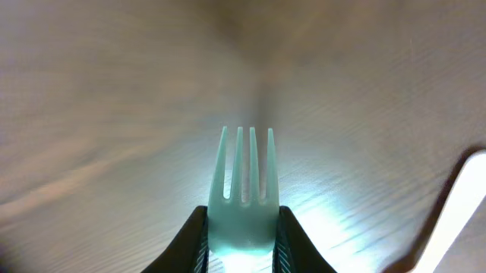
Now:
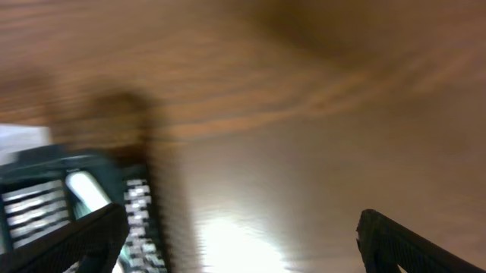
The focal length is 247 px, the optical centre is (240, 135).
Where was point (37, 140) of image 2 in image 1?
out of view
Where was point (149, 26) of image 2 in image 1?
out of view
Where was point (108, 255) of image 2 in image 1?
on the gripper
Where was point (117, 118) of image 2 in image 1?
out of view
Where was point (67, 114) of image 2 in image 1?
out of view
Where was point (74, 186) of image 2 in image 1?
out of view
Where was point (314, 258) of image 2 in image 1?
out of view
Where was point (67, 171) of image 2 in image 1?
out of view
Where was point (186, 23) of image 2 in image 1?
out of view
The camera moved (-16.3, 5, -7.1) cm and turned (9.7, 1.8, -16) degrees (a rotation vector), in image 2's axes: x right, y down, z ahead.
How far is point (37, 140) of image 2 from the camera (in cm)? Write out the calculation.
In image 1: out of view, so can't triangulate
Depth by eye ≈ 31.5 cm
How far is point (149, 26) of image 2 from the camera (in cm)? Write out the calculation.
In image 1: out of view, so can't triangulate
Depth by eye ≈ 29.4 cm
